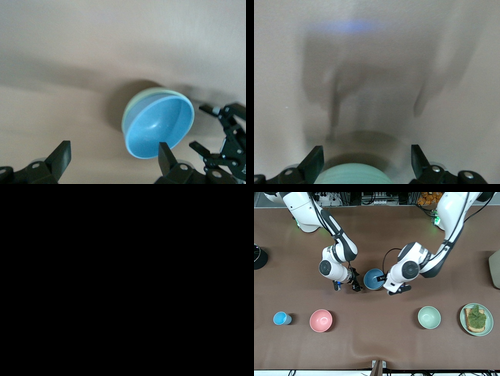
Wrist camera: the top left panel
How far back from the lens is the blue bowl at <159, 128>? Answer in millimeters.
317mm.
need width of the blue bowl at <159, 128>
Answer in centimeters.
13.2cm.
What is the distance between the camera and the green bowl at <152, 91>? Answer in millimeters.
255mm.
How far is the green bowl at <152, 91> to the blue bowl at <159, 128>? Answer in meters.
0.105m.
